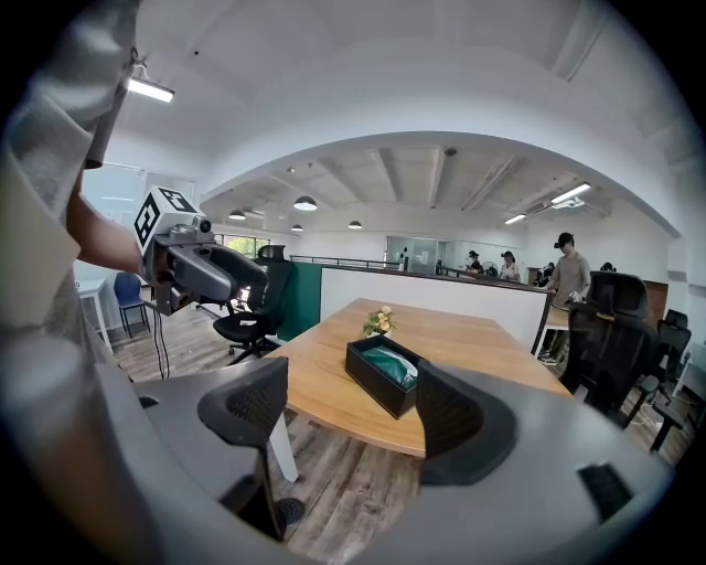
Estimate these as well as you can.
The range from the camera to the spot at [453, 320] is 0.94 meters.
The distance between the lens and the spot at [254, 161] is 1.73 meters.
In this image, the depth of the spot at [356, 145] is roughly 1.40 meters.
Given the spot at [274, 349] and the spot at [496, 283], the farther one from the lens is the spot at [274, 349].
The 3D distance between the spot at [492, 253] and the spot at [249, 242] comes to 8.86 meters.
